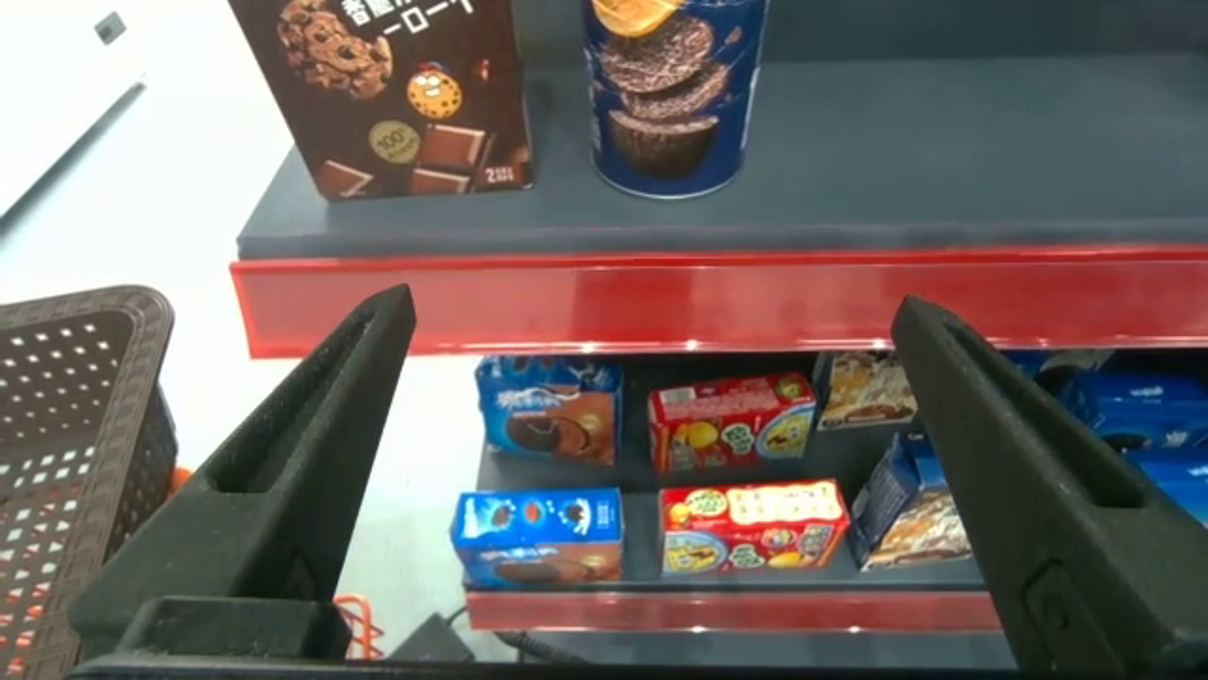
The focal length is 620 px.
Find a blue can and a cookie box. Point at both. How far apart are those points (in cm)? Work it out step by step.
Blue can: pixel (672, 48), depth ~ 19.9 cm
Cookie box: pixel (744, 527), depth ~ 47.4 cm
Gap in the image plane ~ 25.1 cm
Depth gap = 47.4 - 19.9 = 27.5 cm
Total distance = sqrt(gap in the image plane**2 + depth gap**2) = sqrt(25.1**2 + 27.5**2) = 37.2 cm
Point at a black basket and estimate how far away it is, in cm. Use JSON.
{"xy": [89, 376], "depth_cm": 31.4}
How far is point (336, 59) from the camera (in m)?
0.209
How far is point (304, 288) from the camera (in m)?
0.239
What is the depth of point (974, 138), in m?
0.268
